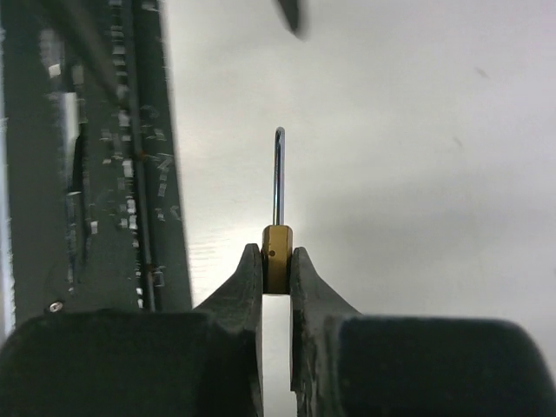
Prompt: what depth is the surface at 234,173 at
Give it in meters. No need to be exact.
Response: about 0.29 m

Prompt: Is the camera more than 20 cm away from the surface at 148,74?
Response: yes

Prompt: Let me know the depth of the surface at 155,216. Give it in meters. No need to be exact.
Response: about 0.31 m

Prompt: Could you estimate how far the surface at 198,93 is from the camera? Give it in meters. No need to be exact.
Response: about 0.30 m

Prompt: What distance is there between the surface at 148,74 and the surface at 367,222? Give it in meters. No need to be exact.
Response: about 0.25 m

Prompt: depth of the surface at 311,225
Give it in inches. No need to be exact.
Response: about 11 in

